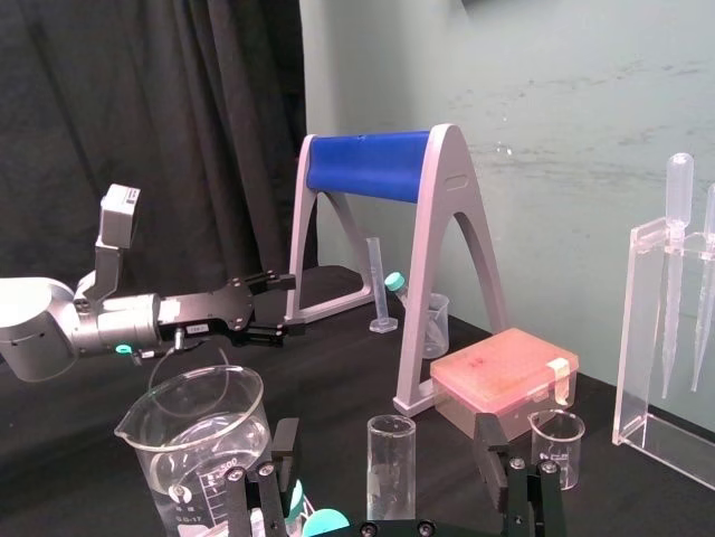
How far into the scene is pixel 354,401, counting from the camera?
482 mm

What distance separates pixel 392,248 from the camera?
1232 mm

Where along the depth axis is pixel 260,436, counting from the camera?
310 mm

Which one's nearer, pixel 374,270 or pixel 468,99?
Pixel 374,270

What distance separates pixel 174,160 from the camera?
1146 mm

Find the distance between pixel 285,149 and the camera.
997 mm

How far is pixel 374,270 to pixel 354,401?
196 mm

